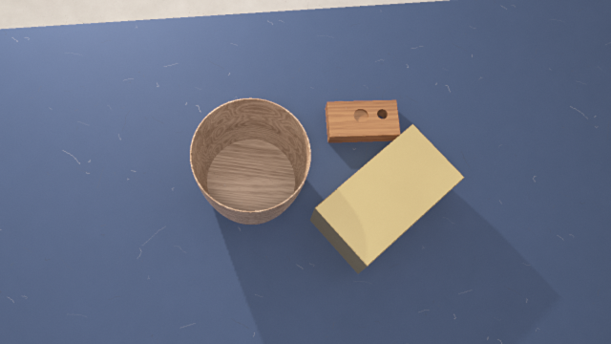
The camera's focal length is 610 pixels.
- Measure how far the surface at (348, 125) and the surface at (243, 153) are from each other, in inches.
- 5 in.
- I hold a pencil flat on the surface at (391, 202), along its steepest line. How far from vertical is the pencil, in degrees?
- 90°.
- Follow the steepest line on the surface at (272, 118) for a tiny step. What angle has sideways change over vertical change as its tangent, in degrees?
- 4°.
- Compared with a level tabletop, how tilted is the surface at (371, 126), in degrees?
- 1°.
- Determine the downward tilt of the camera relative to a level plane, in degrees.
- 72°.
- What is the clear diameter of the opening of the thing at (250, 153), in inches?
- 4 in.
